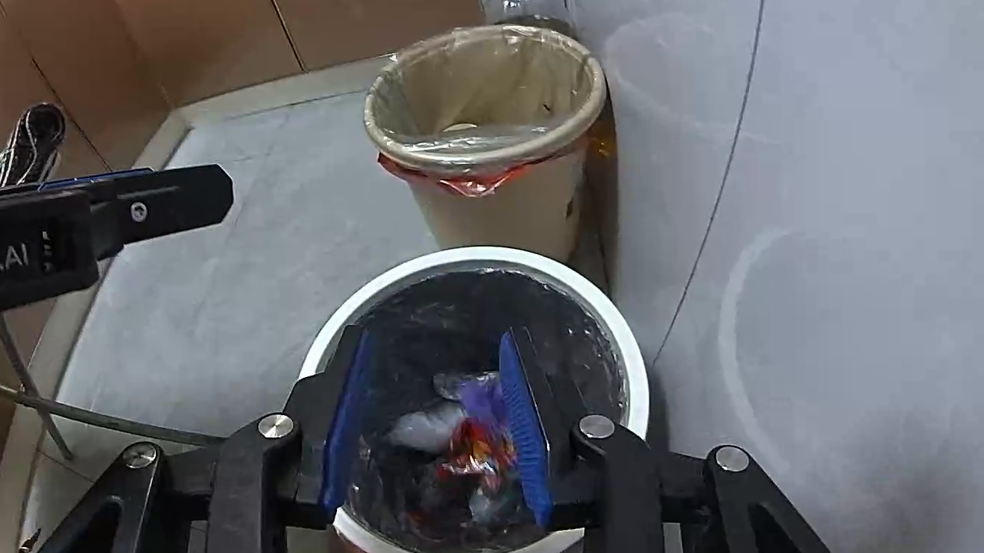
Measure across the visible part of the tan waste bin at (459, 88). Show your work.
True size ≈ 23.2 cm
Opposite edges: (365, 123), (586, 148)
Size in pixels = sqrt((586 - 365)^2 + (148 - 123)^2) = 222 px
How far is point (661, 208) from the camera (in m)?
0.313
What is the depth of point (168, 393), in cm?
63.2
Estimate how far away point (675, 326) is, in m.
0.285
